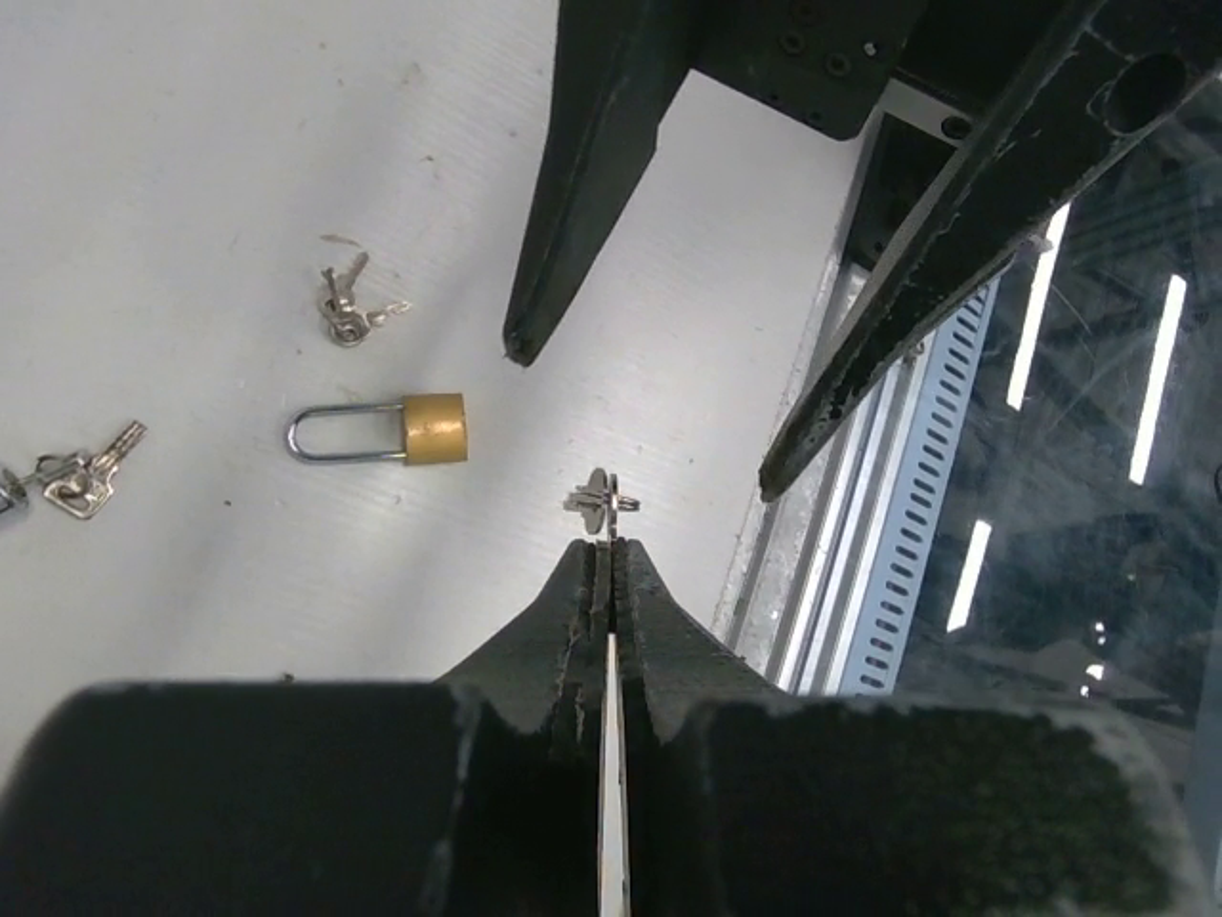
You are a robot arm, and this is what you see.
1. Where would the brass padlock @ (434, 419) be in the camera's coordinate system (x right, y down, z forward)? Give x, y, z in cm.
(-7.6, -2.0, 31.9)
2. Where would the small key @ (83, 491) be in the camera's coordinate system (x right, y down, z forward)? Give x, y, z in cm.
(-19.7, 1.0, 27.6)
